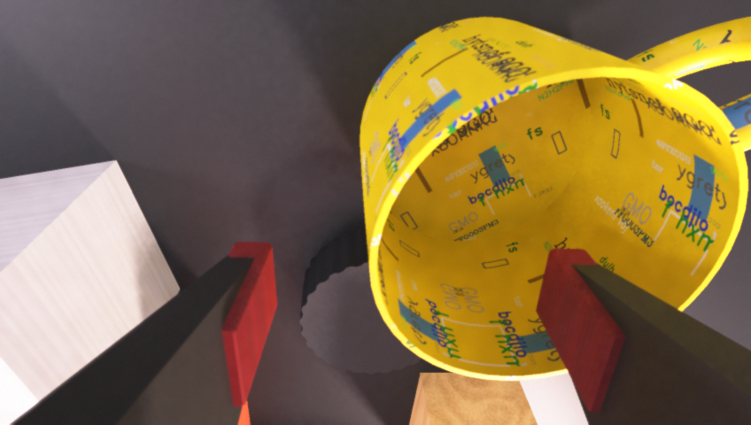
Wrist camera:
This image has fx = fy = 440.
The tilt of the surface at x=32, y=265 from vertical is 0 degrees.
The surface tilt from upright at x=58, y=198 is 0 degrees.
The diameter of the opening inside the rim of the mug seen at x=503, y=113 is 7.1 cm.
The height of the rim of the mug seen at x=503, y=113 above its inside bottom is 5.6 cm.
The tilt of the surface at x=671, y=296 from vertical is 0 degrees.
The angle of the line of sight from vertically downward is 31 degrees.
